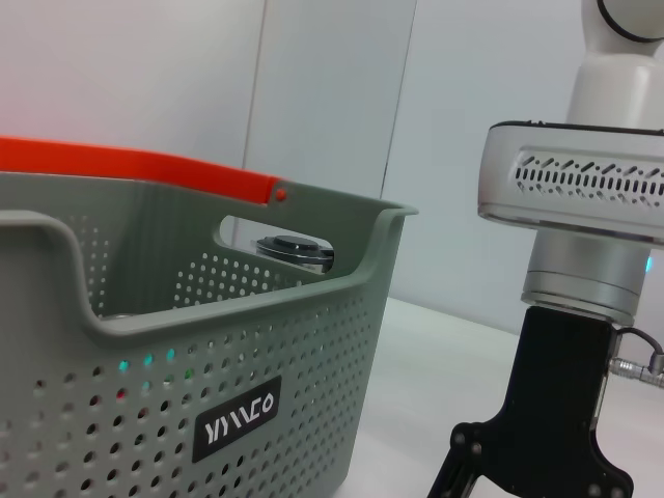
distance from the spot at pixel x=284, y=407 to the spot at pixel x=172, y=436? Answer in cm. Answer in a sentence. The spot at pixel x=172, y=436 lies at a distance from the spot at pixel x=284, y=407 of about 7.6 cm.
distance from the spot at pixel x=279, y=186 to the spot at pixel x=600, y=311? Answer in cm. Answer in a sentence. The spot at pixel x=600, y=311 lies at a distance from the spot at pixel x=279, y=186 of about 26.0 cm.
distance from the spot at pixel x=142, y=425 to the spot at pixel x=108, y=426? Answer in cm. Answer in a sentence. The spot at pixel x=108, y=426 lies at a distance from the spot at pixel x=142, y=425 of about 1.5 cm.
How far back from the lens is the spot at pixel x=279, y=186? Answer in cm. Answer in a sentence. The distance from the camera to the spot at pixel x=279, y=186 is 48.0 cm.
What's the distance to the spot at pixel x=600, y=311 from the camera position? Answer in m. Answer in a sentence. Looking through the camera, the spot at pixel x=600, y=311 is about 0.290 m away.
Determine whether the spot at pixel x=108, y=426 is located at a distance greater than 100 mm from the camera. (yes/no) Yes
